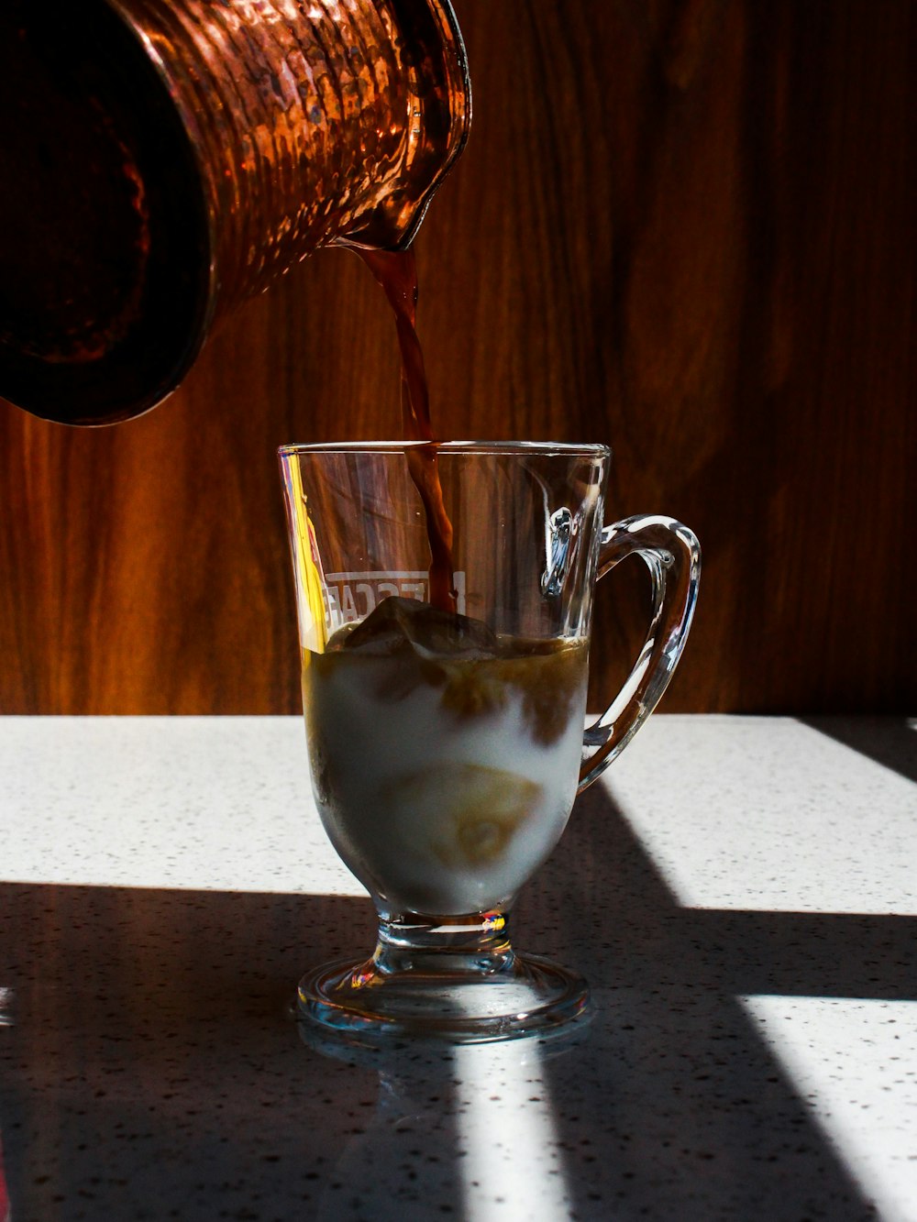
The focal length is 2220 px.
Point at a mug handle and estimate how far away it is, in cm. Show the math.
Position in the image: (662, 634)
Edges: (581, 791), (671, 520)
Size in pixels = sqrt((671 - 581)^2 + (791 - 520)^2) = 286 px
Physical size: about 7.3 cm
Distance = focal length * physical size / size in pixels = 2220 * 7.3 / 286 = 56.7 cm
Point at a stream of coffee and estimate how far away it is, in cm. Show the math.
Position in the image: (416, 413)
Edges: (392, 252), (447, 609)
Size in pixels = sqrt((447 - 392)^2 + (609 - 252)^2) = 361 px
Physical size: about 9.3 cm
Distance = focal length * physical size / size in pixels = 2220 * 9.3 / 361 = 57.2 cm
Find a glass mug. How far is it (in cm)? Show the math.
Position in the image: (460, 711)
Edges: (436, 1034), (480, 443)
Size in pixels = sqrt((480 - 436)^2 + (1034 - 443)^2) = 593 px
Physical size: about 13.9 cm
Distance = focal length * physical size / size in pixels = 2220 * 13.9 / 593 = 52.0 cm
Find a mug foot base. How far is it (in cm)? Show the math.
Position in the image: (443, 1001)
Edges: (299, 1004), (587, 998)
Size in pixels = sqrt((587 - 299)^2 + (1004 - 998)^2) = 288 px
Physical size: about 6.8 cm
Distance = focal length * physical size / size in pixels = 2220 * 6.8 / 288 = 52.4 cm
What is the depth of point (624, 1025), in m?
0.521
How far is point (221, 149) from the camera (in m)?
0.464
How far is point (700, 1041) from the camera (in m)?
0.511
